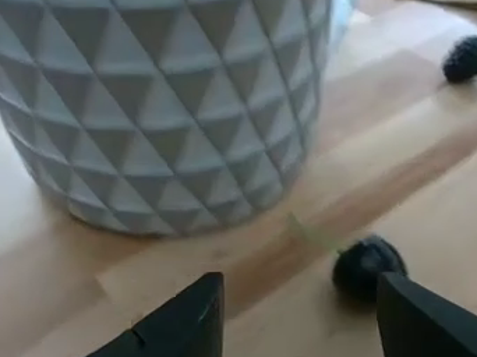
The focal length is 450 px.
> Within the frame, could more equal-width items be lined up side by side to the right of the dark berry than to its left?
no
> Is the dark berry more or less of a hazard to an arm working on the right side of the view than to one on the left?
more
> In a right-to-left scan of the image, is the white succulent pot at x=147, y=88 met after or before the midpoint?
after
